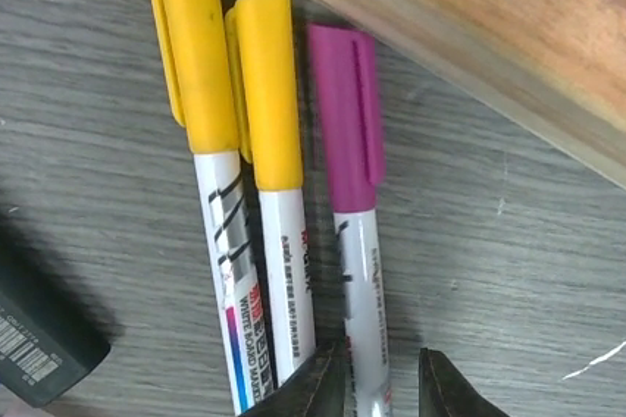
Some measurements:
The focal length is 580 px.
Input: How far into the scene is the purple cap @ <343, 53>, counting from the camera?
Output: approximately 4.7 in
Input: What is the longest measurement of the purple cap @ <343, 53>?
Output: approximately 1.5 in
Input: Does the purple cap @ <343, 53> surpass 0.98 in in width?
Output: no
